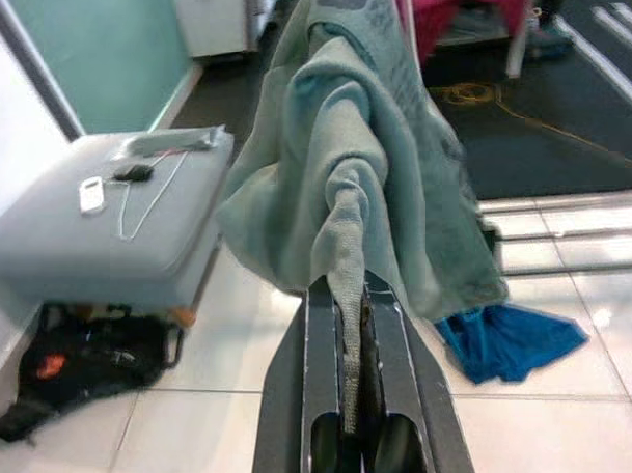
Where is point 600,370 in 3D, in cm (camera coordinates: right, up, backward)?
(62.0, -29.3, -92.0)

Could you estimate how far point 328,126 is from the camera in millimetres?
135

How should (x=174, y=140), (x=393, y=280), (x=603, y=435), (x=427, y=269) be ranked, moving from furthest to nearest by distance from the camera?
(x=174, y=140) > (x=603, y=435) > (x=427, y=269) > (x=393, y=280)

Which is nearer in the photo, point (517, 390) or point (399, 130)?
point (399, 130)

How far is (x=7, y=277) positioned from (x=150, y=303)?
297mm

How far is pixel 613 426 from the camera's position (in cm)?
84.1

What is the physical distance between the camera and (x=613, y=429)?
0.838 metres

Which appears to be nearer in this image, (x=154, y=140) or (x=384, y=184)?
(x=384, y=184)

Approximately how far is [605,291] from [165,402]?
42.85 inches

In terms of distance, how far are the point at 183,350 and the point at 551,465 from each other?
0.815 meters

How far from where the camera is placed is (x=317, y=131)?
0.459 ft

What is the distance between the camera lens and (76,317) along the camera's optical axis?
1007 millimetres

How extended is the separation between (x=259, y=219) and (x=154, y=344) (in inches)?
35.66

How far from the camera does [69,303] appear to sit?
970 mm

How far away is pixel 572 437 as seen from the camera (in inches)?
32.82

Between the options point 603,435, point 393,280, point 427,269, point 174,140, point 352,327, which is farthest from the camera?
point 174,140

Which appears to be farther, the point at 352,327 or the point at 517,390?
the point at 517,390

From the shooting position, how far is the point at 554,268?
1105mm

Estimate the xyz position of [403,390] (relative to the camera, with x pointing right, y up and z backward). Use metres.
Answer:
(0.014, -0.025, -0.068)

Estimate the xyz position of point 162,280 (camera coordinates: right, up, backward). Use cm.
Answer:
(-31.1, -8.8, -85.0)

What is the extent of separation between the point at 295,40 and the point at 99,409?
3.251 feet

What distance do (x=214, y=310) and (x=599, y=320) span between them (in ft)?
3.106

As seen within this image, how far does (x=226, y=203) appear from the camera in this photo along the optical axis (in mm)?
194
